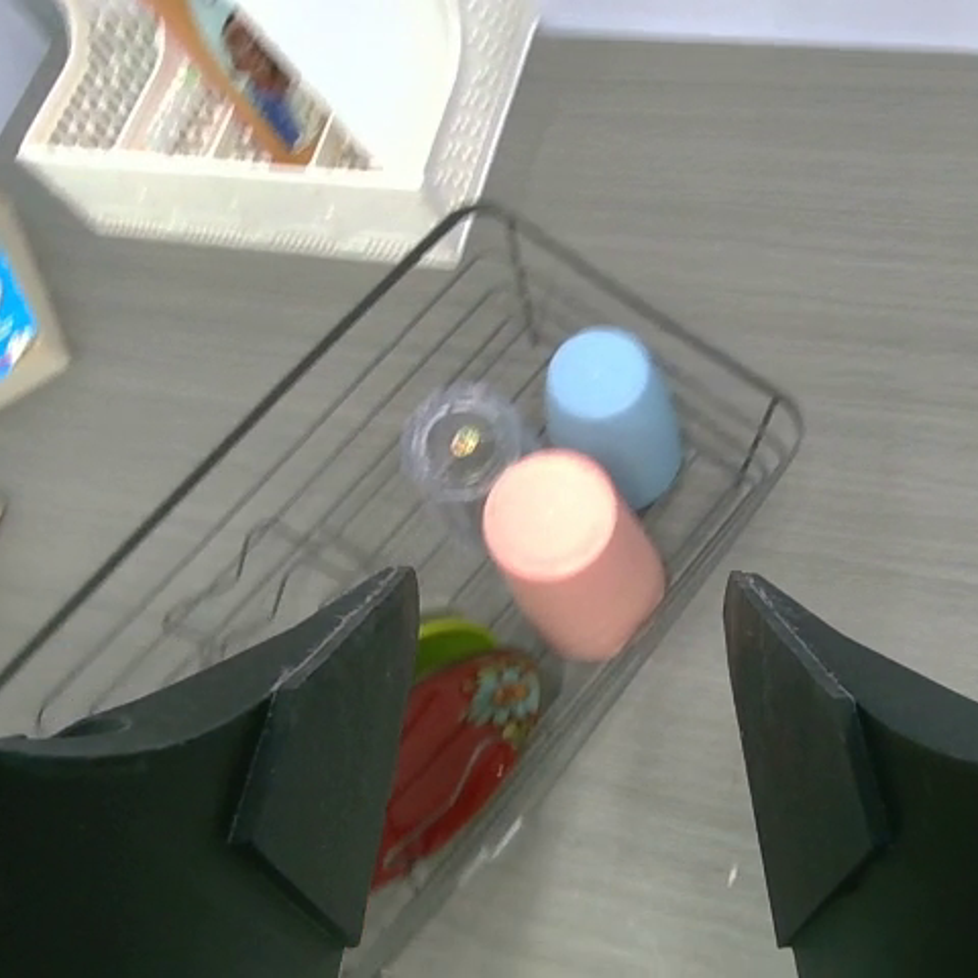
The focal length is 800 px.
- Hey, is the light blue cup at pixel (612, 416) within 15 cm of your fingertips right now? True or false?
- False.
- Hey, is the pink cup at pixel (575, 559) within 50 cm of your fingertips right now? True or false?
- True.
